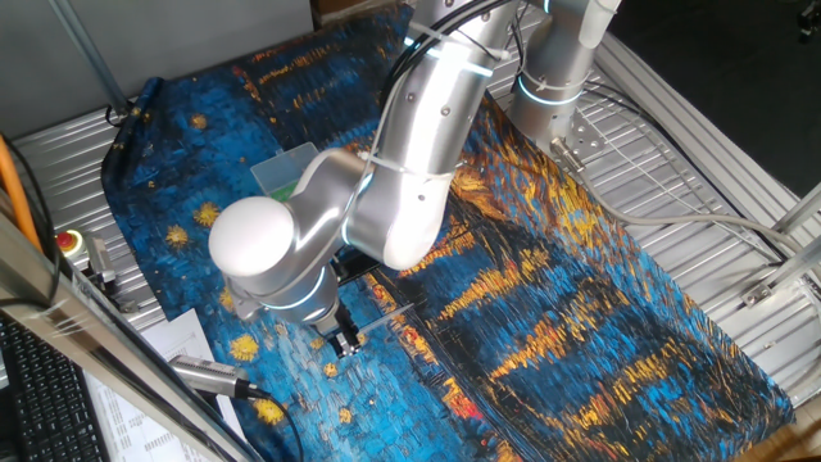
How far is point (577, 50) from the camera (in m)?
0.997
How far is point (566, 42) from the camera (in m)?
0.989
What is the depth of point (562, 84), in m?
1.064
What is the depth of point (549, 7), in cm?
95.0
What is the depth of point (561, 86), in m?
1.070
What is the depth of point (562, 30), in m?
0.974
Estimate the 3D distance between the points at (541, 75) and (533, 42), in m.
0.058
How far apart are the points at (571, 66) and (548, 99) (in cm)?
8.7
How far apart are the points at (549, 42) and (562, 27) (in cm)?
4.2
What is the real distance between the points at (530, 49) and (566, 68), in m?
0.075
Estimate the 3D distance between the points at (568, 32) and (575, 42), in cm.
2.3
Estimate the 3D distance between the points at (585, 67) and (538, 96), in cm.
10.1
